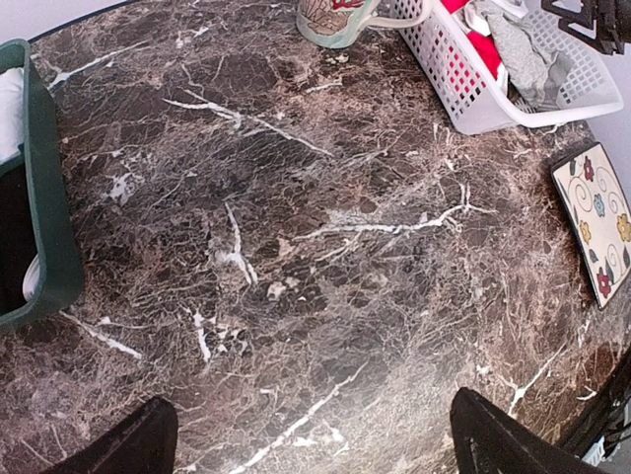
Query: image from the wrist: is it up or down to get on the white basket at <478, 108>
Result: up
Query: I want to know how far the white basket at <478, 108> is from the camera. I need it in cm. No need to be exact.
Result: 28 centimetres
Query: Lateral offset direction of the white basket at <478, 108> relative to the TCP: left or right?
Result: right
